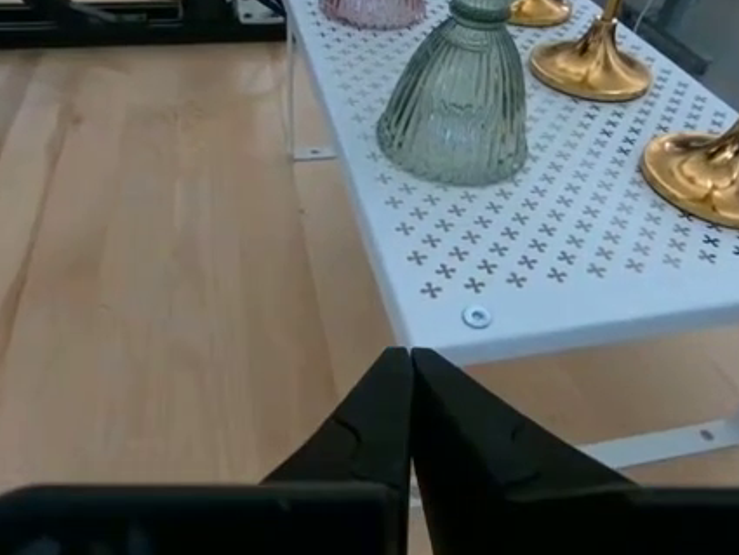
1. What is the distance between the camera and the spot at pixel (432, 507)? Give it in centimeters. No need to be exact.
9 centimeters
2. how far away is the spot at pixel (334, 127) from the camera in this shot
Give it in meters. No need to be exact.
0.26 meters
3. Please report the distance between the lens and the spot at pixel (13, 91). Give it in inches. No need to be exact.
20 inches
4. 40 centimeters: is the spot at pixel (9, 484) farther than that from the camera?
nope
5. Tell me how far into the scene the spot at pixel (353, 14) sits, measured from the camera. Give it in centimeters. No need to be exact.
34 centimeters
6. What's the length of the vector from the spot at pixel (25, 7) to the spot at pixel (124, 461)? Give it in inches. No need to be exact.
22 inches
